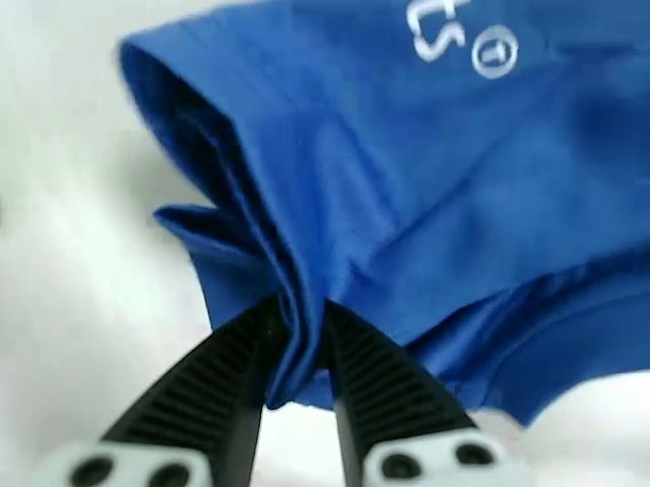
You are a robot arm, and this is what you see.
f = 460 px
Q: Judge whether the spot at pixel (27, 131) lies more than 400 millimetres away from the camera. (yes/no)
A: no
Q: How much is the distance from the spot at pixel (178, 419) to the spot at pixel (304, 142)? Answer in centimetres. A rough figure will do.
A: 10 centimetres or so.
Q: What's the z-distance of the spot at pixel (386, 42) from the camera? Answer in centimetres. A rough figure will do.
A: Approximately 17 centimetres.
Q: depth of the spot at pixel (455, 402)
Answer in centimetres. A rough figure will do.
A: 9 centimetres or so.
